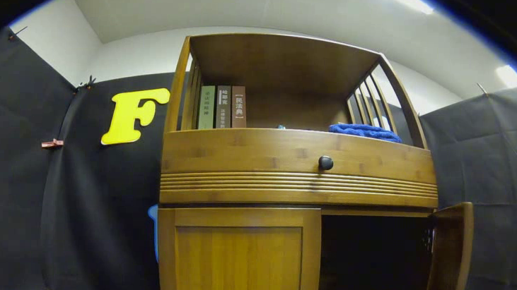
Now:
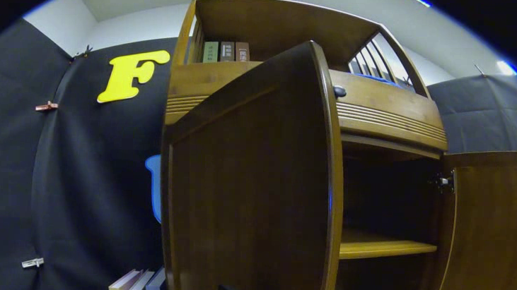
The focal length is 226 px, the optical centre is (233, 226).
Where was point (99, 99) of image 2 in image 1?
[103, 140]
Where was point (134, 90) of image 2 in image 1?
[136, 133]
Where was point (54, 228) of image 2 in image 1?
[63, 265]
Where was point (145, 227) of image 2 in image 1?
[147, 273]
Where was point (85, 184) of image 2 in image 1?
[91, 226]
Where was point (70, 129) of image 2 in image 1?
[76, 169]
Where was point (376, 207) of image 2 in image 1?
[368, 255]
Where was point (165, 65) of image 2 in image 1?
[165, 107]
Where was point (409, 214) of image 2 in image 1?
[397, 267]
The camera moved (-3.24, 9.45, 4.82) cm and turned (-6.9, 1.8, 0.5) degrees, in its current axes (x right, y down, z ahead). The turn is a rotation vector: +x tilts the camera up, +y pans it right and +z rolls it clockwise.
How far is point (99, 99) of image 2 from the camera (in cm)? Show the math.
In image 1: (103, 140)
Lens distortion: too large to triangulate
Estimated depth: about 66.5 cm
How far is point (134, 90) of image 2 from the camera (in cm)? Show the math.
In image 1: (136, 133)
Lens distortion: too large to triangulate
Estimated depth: about 68.5 cm
